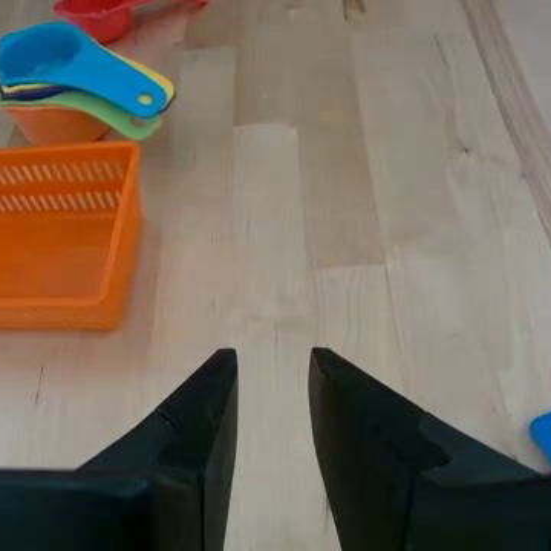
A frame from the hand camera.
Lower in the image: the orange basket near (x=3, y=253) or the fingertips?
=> In the image, the fingertips appear lower than the orange basket near (x=3, y=253).
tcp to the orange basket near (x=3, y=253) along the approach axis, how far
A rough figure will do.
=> The orange basket near (x=3, y=253): 23 cm.
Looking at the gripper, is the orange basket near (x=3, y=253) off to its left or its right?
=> Left!
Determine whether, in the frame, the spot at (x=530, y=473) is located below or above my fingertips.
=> The spot at (x=530, y=473) appears below the fingertips in the frame.
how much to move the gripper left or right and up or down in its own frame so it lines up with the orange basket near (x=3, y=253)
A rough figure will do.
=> Shift 17 cm left and 4 cm down.
